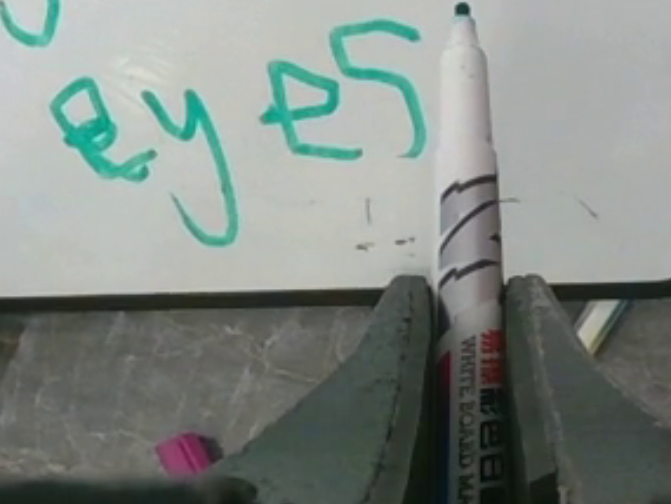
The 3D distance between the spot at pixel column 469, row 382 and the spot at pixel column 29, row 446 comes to 25.7 cm.
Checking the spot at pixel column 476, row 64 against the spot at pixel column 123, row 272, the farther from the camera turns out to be the spot at pixel column 123, row 272.
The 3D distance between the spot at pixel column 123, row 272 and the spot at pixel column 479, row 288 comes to 19.9 cm.
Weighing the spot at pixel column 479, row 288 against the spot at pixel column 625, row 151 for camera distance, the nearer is the spot at pixel column 479, row 288.
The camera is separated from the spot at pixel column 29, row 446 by 33.5 cm.
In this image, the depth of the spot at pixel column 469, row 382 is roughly 10.6 cm.
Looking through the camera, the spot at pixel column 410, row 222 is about 28.6 cm away.
